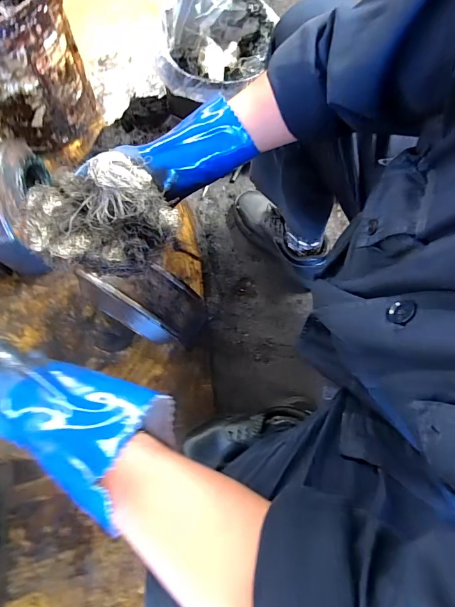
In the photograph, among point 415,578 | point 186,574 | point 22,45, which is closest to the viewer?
point 415,578

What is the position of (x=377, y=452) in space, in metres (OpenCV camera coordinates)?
(0.131, 0.128, 0.355)

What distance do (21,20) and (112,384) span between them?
665mm

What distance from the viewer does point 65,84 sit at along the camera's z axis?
0.716 m

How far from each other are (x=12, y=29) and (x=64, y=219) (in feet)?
1.543

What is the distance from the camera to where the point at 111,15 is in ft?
3.058

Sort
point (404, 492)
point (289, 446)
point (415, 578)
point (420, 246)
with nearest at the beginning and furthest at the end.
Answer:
point (415, 578)
point (420, 246)
point (404, 492)
point (289, 446)

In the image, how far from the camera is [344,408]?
39.2 cm

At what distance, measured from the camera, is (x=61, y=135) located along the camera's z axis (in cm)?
80.7

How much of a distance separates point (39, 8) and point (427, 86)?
660 mm

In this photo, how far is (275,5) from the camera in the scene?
3.281ft

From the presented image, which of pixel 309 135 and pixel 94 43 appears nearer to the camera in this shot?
pixel 309 135

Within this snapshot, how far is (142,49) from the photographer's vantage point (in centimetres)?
92.1

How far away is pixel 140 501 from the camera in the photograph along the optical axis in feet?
0.846

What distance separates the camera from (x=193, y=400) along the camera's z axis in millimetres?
722

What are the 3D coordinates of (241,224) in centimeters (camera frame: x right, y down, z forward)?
(2.7, -18.4, 80.3)

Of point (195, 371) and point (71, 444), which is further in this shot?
point (195, 371)

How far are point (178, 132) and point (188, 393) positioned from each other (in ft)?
1.650

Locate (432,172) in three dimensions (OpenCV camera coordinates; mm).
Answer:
(166, -111, 301)

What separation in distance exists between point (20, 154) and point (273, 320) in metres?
0.578

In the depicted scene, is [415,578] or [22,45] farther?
[22,45]

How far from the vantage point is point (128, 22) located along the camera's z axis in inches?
36.92

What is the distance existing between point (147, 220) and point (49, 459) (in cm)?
23.2
